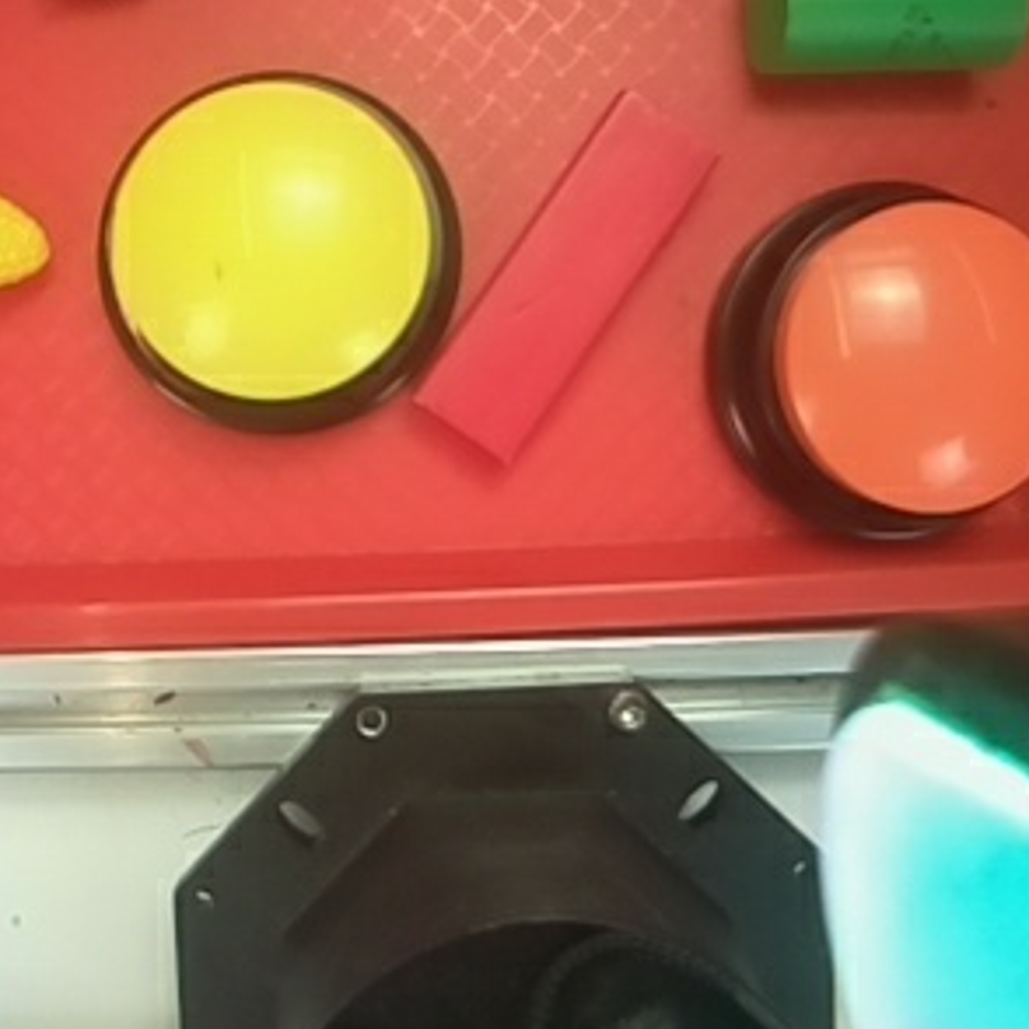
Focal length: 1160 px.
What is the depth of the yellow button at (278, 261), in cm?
26.3
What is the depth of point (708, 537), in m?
0.292
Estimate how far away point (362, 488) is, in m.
0.288
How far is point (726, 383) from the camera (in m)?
0.283
